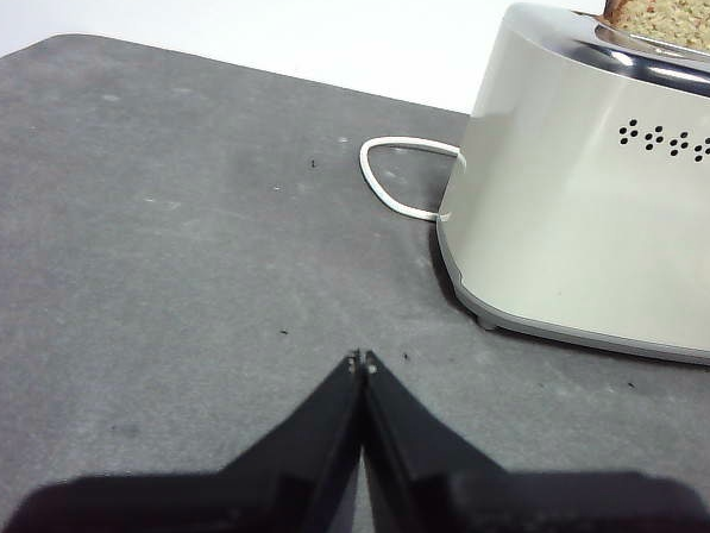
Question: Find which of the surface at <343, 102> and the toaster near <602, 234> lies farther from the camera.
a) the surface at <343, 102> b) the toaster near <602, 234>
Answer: a) the surface at <343, 102>

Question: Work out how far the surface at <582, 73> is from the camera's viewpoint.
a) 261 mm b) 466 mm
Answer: a) 261 mm

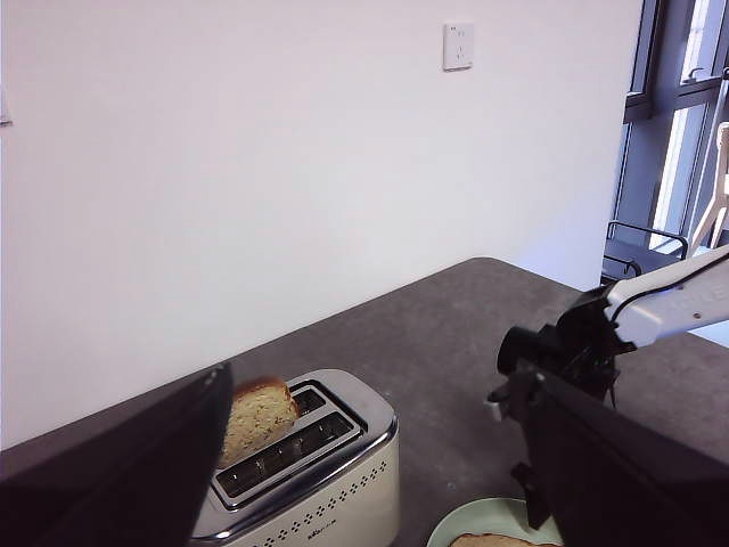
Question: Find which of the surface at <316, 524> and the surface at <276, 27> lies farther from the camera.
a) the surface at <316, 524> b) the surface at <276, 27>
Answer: b) the surface at <276, 27>

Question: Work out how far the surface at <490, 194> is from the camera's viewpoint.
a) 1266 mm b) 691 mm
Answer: a) 1266 mm

